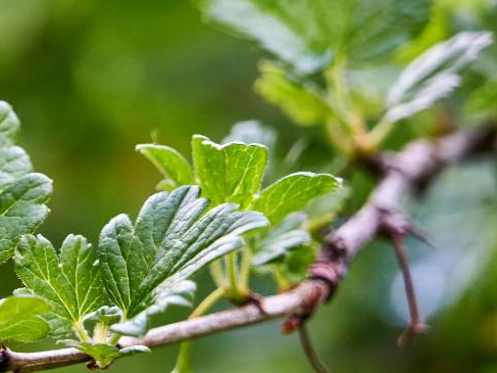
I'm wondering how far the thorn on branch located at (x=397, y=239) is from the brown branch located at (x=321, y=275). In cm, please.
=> 1.3 cm
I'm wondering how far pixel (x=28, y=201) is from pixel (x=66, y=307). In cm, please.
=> 0.9 cm
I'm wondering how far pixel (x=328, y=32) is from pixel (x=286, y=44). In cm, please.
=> 0.5 cm
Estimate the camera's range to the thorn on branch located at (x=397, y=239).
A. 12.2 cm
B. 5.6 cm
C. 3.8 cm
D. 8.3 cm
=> A
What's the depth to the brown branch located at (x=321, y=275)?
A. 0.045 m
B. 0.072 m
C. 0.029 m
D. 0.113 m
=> D
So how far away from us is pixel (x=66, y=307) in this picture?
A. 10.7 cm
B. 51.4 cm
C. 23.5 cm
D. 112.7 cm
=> A
